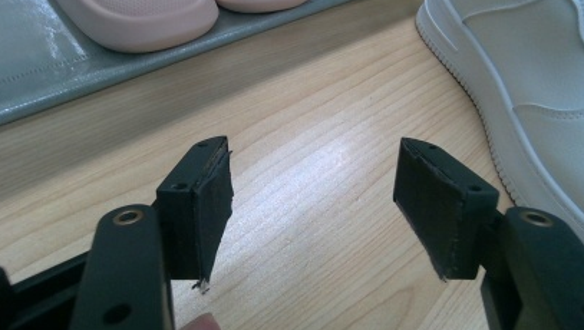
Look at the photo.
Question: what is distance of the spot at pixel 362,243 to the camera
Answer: 6.7 in

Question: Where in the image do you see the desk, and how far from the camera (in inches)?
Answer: 327,208, 7.0 in

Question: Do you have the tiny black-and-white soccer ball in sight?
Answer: nope

